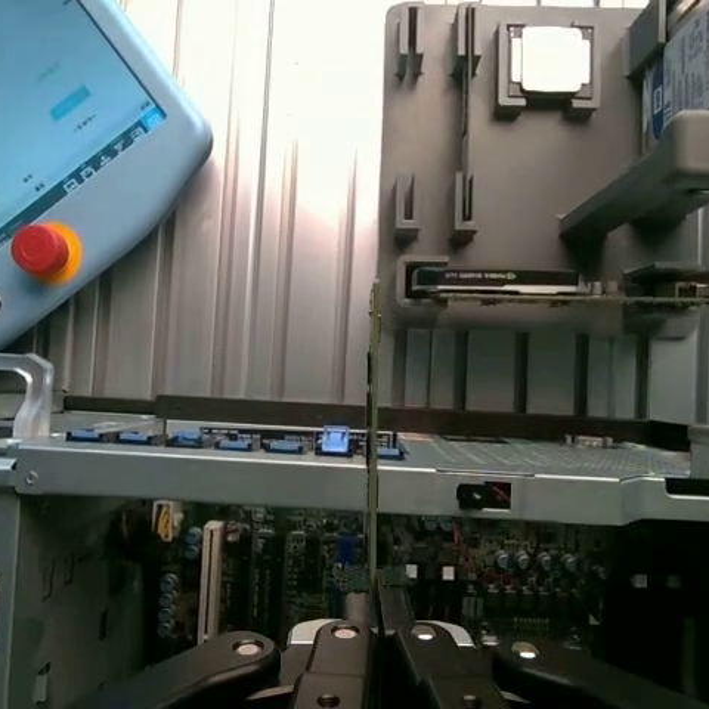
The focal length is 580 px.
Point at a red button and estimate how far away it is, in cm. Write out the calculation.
Pixel: (39, 247)
Opposite edges: (19, 230), (60, 270)
Size in pixels = √((60 − 19)² + (270 − 230)²) = 57 px
Actual size ≈ 3.1 cm
Distance from the camera = focal length × actual size / size in pixels = 580 × 3.1 / 57 = 31.5 cm
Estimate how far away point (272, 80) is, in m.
0.391
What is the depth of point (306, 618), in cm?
35.7
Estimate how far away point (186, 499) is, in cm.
21.2
